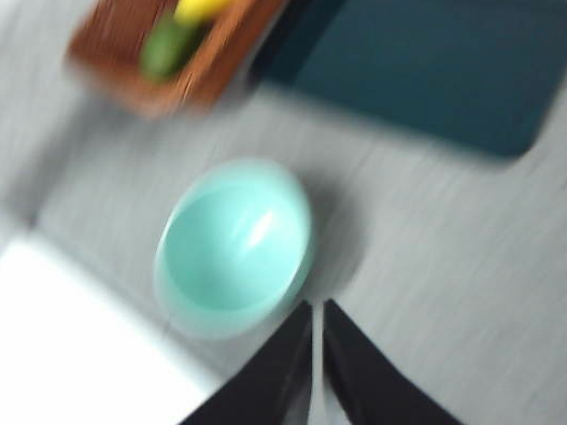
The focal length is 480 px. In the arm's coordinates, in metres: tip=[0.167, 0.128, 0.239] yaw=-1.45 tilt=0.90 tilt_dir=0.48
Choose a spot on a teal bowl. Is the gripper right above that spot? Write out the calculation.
Teal bowl: pixel (237, 248)
Going straight down, the gripper lands at: (457, 390)
Error right in the picture: about -0.162 m
Error up in the picture: about 0.112 m
Picture right, in the arm's axes = (cos(yaw), sin(yaw)) = (cos(-1.45), sin(-1.45)) = (0.121, -0.993)
Picture up, in the arm's axes = (-sin(yaw), cos(yaw)) = (0.993, 0.121)
Move = error right * picture right + error up * picture up = -0.162 * (0.121, -0.993) + 0.112 * (0.993, 0.121) = (0.092, 0.174) m
Target = tip + move = (0.167, 0.128) + (0.092, 0.174) = (0.259, 0.302) m
Distance to move = sqrt(0.092^2 + 0.174^2) = 0.197 m
Lined up (within 0.02 m)? 0.197 >= 0.02, so no
